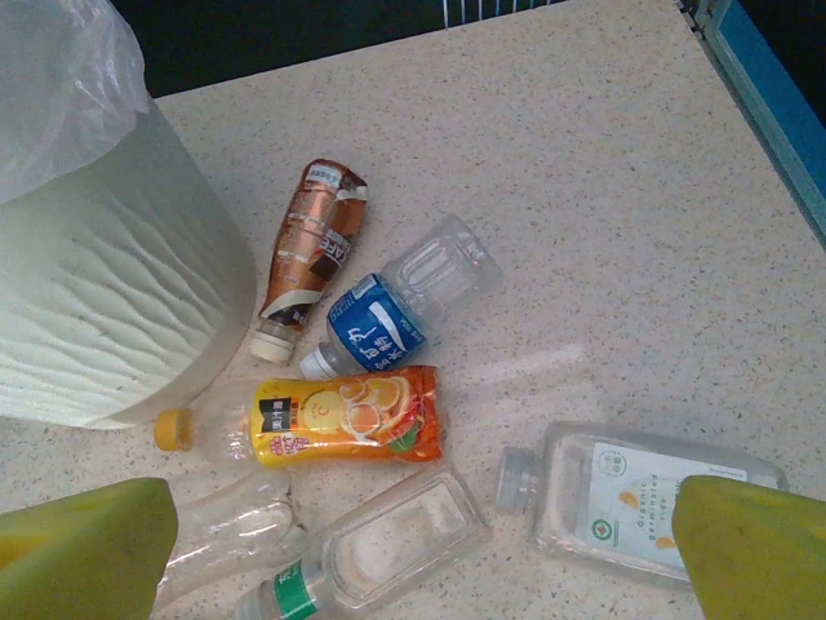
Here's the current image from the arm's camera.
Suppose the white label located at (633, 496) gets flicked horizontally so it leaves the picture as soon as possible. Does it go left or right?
Right
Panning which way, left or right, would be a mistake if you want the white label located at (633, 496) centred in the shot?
Left
